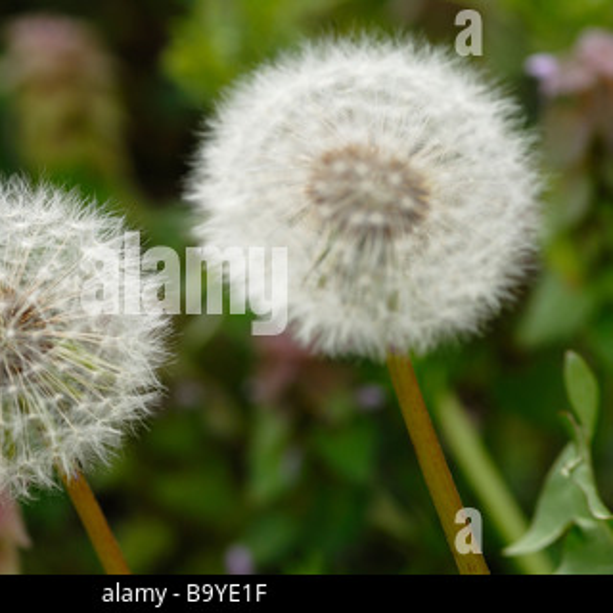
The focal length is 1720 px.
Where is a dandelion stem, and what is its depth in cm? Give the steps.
Position in the image: (431, 460)
Edge pixels: (393, 353), (472, 573)
Size in pixels = √((472 - 393)² + (573 - 353)²) = 234 px
True size ≈ 2.9 cm
Depth = focal length × true size / size in pixels = 1720 × 2.9 / 234 = 21.3 cm
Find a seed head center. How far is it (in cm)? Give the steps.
Position in the image: (368, 194)
Edge pixels: (311, 177), (428, 211)
Size in pixels = √((428 - 311)² + (211 - 177)²) = 122 px
True size ≈ 1.6 cm
Depth = focal length × true size / size in pixels = 1720 × 1.6 / 122 = 22.6 cm
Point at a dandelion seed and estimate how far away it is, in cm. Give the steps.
Position in the image: (374, 190)
Edge pixels: (225, 102), (520, 278)
Size in pixels = √((520 - 225)² + (278 - 102)²) = 344 px
True size ≈ 4.6 cm
Depth = focal length × true size / size in pixels = 1720 × 4.6 / 344 = 23.0 cm
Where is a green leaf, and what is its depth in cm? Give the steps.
Position in the image: (554, 506)
Edge pixels: (531, 552), (579, 456)
Size in pixels = √((579 - 531)² + (552 - 456)²) = 107 px
True size ≈ 1.4 cm
Depth = focal length × true size / size in pixels = 1720 × 1.4 / 107 = 22.5 cm
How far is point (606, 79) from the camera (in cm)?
28.9
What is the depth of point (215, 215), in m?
0.244
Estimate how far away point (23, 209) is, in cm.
23.0
